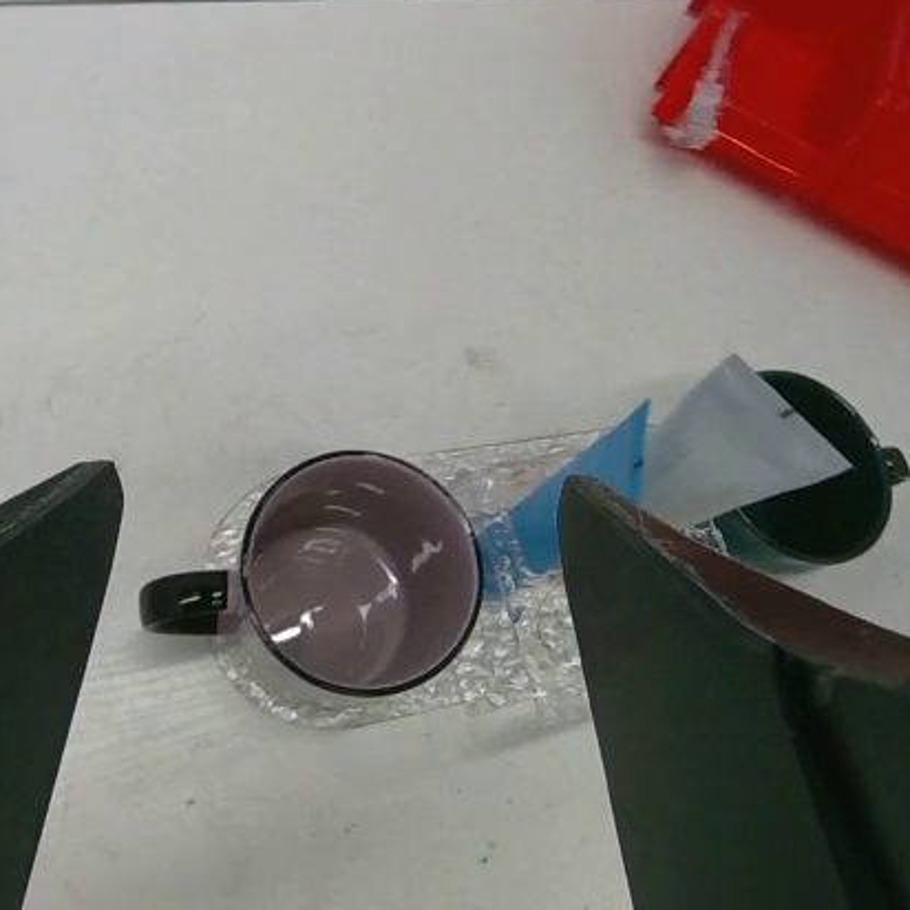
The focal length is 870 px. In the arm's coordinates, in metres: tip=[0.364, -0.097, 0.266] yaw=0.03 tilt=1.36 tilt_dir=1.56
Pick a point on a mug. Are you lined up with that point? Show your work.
Mug: pixel (818, 524)
Spot straight below the gripper: (219, 690)
Error right in the image ≈ 0.269 m
Error up in the image ≈ 0.080 m
Image right, in the arm's axes = (cos(yaw), sin(yaw)) = (cos(0.03), sin(0.03)) = (1.000, 0.030)
Image up, in the arm's axes = (-sin(yaw), cos(yaw)) = (-0.030, 1.000)
Move = error right × image right + error up × image up = 0.269 × (1.000, 0.030) + 0.080 × (-0.030, 1.000) = (0.267, 0.088) m
Goal = tip + move = (0.364, -0.097) + (0.267, 0.088) = (0.631, -0.009) m
Distance to move = √(0.267² + 0.088²) = 0.281 m
Lined up (within 0.02 m)? 0.281 ≥ 0.02, so no
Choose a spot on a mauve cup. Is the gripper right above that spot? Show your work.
Mauve cup: pixel (356, 579)
Spot straight below the gripper: (219, 690)
Error right in the image ≈ 0.056 m
Error up in the image ≈ 0.049 m
Image right, in the arm's axes = (cos(yaw), sin(yaw)) = (cos(0.03), sin(0.03)) = (1.000, 0.030)
Image up, in the arm's axes = (-sin(yaw), cos(yaw)) = (-0.030, 1.000)
Move = error right × image right + error up × image up = 0.056 × (1.000, 0.030) + 0.049 × (-0.030, 1.000) = (0.055, 0.051) m
Goal = tip + move = (0.364, -0.097) + (0.055, 0.051) = (0.419, -0.046) m
Distance to move = √(0.055² + 0.051²) = 0.075 m
Lined up (within 0.02 m)? 0.075 ≥ 0.02, so no
